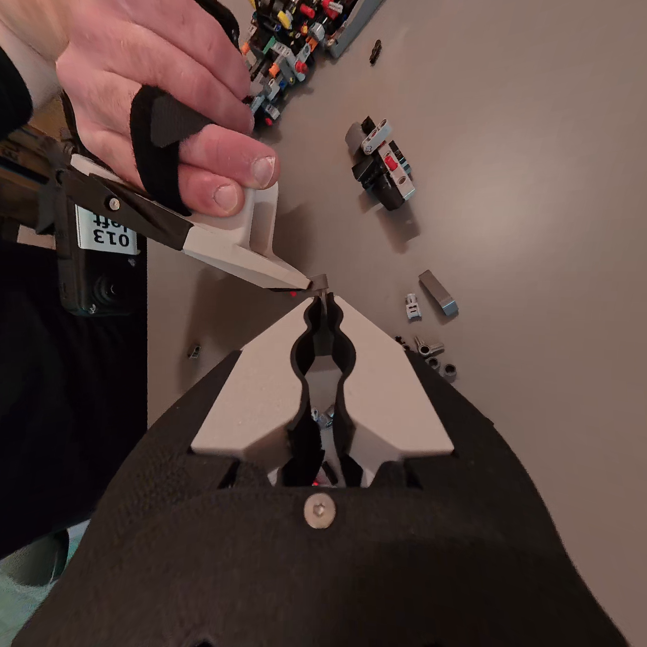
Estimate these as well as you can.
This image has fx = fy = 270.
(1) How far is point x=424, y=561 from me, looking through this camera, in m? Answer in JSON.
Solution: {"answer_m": 0.043}
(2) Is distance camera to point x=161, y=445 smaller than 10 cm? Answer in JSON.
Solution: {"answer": true}
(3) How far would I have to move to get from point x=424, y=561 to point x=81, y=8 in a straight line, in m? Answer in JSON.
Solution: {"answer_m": 0.226}
